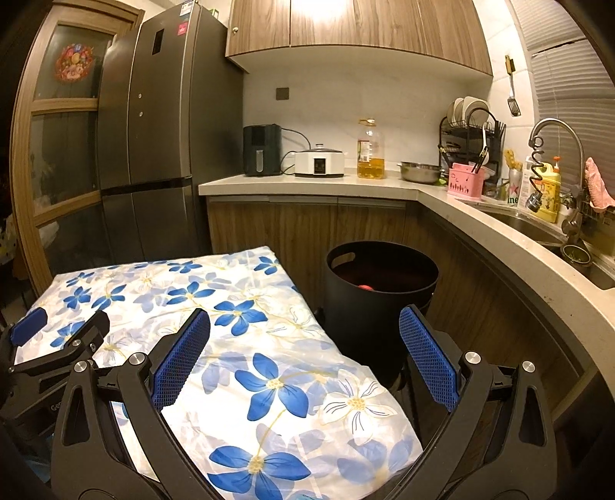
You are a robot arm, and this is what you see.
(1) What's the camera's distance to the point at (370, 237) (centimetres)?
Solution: Close to 99.1 cm.
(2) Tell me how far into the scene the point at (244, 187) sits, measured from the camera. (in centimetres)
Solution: 97.4 cm or so.
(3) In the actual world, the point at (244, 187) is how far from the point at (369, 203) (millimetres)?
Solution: Around 535 mm, point to point.
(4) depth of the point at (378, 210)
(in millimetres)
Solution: 943 mm.
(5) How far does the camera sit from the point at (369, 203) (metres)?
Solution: Approximately 0.940 m.
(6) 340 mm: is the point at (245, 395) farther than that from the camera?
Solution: No.
